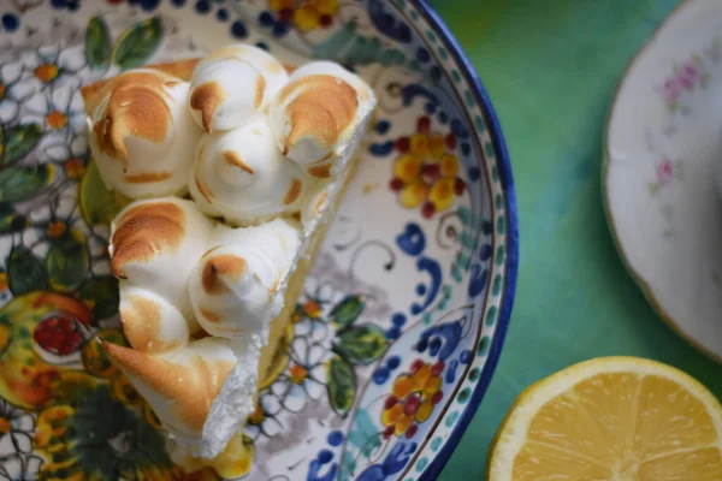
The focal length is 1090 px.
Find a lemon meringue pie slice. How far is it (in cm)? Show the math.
Position in the image: (219, 221)
Opposite edges: (179, 449), (252, 48)
Size in pixels = √((252 - 179)² + (449 - 48)²) = 408 px
Real size ≈ 10.5 cm
Depth = focal length × real size / size in pixels = 1090 × 10.5 / 408 = 28.1 cm
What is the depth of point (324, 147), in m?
0.278
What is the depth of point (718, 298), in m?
0.324
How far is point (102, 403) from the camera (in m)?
0.300
